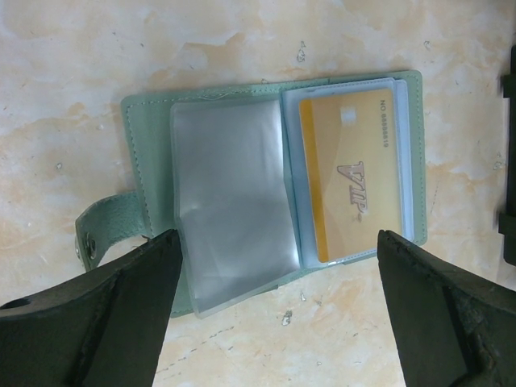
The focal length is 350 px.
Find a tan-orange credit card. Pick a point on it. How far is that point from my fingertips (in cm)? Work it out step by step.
Where the fingertips would meet: pixel (279, 238), depth ~ 14.9 cm
Tan-orange credit card: pixel (347, 120), depth ~ 17.8 cm
Ahead = object depth - fingertip depth = 17.8 - 14.9 = 2.9 cm
Right of the fingertips ~ 3.5 cm
Down from the fingertips ~ -5.7 cm
Total distance = sqrt(ahead**2 + right**2 + down**2) = sqrt(2.9**2 + 3.5**2 + (-5.7)**2) = 7.3 cm
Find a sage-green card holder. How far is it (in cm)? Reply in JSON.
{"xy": [131, 214], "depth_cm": 16.2}
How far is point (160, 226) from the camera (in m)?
0.166
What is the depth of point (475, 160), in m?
0.225
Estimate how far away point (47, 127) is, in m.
0.150
